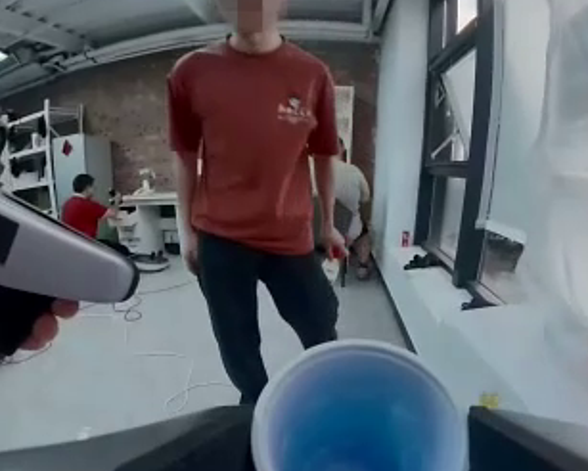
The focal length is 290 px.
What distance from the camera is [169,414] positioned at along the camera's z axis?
1150mm

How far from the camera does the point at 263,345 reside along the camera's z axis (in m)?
1.676

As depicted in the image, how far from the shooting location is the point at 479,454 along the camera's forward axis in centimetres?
5.8

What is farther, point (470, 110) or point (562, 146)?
point (470, 110)

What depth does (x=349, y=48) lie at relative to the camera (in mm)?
3082

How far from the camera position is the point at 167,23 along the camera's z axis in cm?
320.0

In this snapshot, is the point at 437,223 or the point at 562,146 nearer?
the point at 562,146

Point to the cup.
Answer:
[362, 443]

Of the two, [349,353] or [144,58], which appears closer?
[349,353]

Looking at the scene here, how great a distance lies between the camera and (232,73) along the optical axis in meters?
0.704

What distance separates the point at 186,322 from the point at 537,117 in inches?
91.27

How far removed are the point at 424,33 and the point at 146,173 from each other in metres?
3.348

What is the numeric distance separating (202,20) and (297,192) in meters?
3.393

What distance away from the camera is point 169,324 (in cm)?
193.9

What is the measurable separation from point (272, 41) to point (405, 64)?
1.938 meters

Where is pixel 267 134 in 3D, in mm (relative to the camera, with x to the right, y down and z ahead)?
(-72, -253, 731)

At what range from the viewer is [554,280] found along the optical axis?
6.90 inches

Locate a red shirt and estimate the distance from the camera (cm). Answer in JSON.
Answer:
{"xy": [257, 140], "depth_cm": 73.5}

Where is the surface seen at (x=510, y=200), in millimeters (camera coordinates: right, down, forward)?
(994, -190, 1108)
